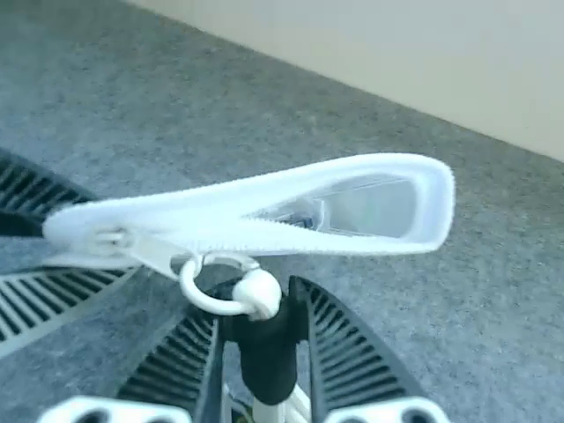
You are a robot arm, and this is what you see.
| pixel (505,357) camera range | 27.4 cm |
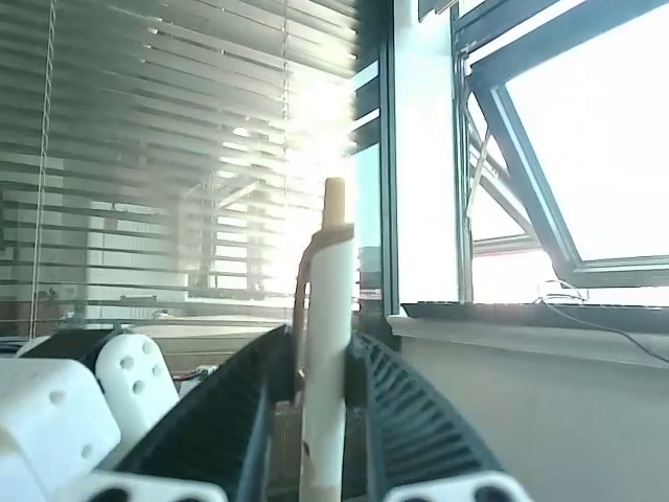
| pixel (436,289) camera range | 83.1 cm |
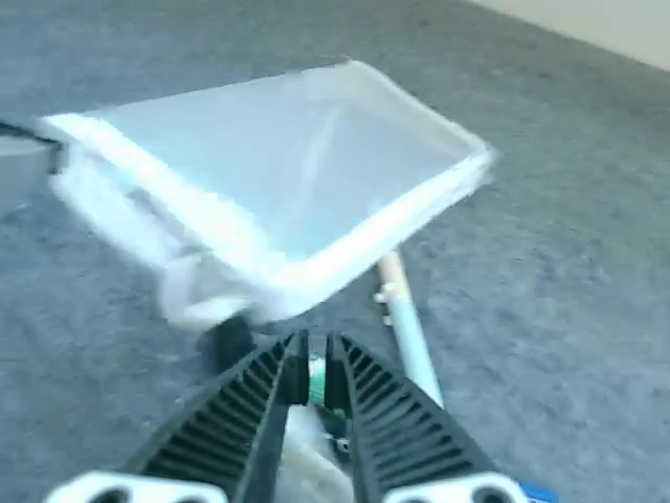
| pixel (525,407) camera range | 21.3 cm |
